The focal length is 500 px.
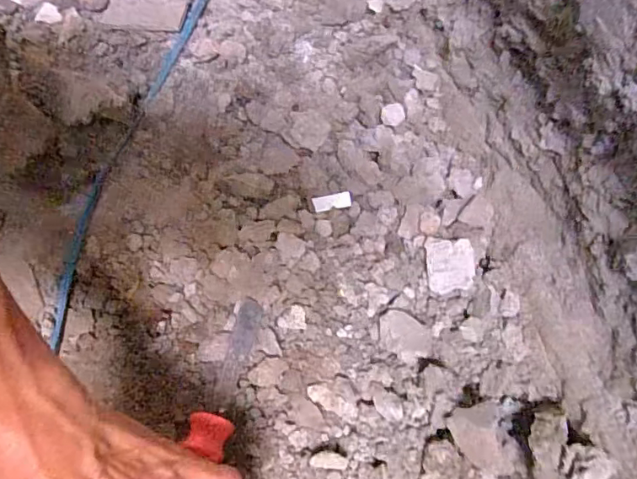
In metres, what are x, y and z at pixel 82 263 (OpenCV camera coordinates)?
(-0.222, 0.023, 0.466)

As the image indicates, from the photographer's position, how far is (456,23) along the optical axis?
49.1cm

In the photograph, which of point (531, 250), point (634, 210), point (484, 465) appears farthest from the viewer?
point (531, 250)

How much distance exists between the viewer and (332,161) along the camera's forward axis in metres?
0.500

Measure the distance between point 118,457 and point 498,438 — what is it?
28.9cm

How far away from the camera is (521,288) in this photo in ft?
1.465

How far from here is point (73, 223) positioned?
19.06 inches

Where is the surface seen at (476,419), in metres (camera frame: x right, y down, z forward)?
(0.119, 0.135, 0.373)

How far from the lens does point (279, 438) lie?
0.402 meters

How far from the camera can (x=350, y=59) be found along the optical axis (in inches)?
21.70

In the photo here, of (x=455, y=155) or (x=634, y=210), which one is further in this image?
(x=455, y=155)

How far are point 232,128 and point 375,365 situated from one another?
284mm

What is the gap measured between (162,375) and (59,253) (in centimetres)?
15.8

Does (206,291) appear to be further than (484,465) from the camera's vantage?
Yes

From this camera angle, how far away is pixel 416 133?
51.2 cm

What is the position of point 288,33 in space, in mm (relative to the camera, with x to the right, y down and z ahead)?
(-34, -234, 563)

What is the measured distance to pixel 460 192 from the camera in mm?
487

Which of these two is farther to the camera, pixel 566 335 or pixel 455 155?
pixel 455 155

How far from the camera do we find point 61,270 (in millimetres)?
464

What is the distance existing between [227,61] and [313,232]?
22.3 cm

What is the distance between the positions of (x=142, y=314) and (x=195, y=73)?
0.269 metres

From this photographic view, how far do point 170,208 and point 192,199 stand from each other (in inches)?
0.92

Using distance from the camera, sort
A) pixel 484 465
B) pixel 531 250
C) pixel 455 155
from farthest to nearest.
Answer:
pixel 455 155
pixel 531 250
pixel 484 465
